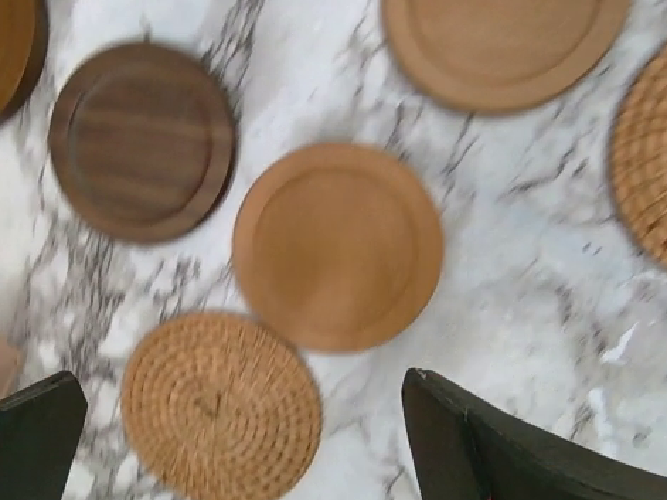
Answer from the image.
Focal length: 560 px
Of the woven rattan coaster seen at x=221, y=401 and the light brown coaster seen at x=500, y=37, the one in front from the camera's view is the light brown coaster.
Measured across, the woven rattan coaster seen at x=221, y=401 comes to 0.098 metres.
